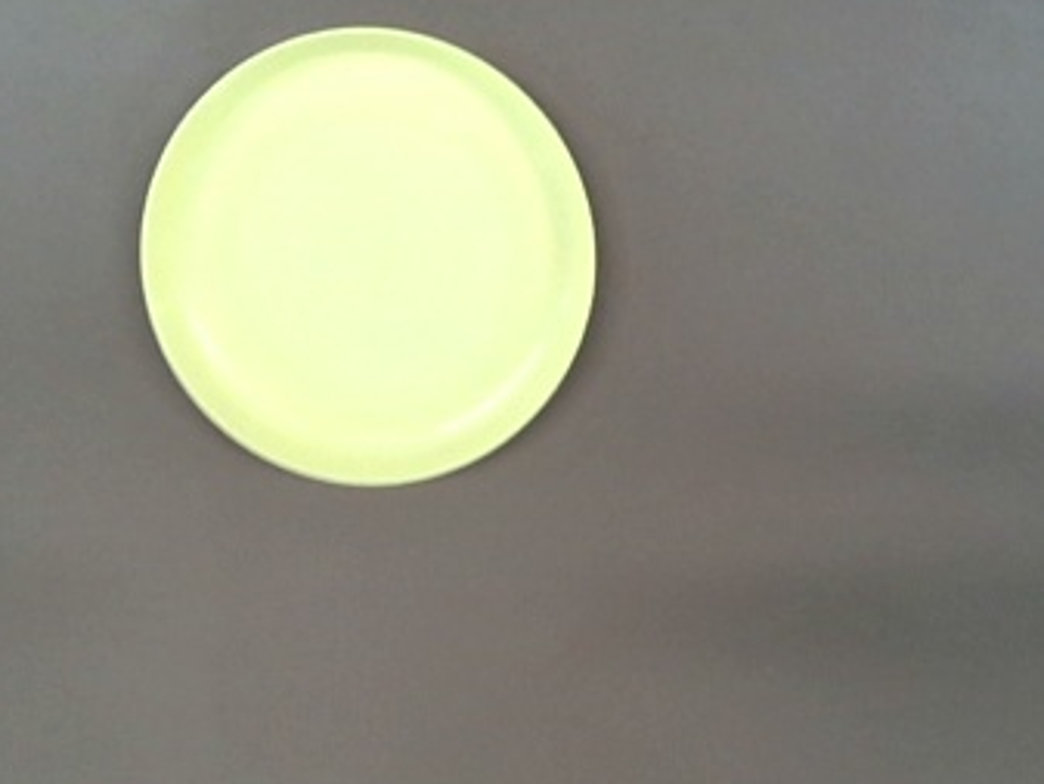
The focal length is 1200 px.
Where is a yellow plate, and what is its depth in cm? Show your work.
Position in the image: (367, 218)
Endpoints: (140, 257), (593, 257)
Size in the image = 593 - 140 = 453 px
True size: about 18.3 cm
Distance from the camera = focal length * true size / size in the image = 1200 * 18.3 / 453 = 48.5 cm
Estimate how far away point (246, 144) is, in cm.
47.7
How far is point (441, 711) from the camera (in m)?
0.548
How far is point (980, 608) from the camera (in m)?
0.529
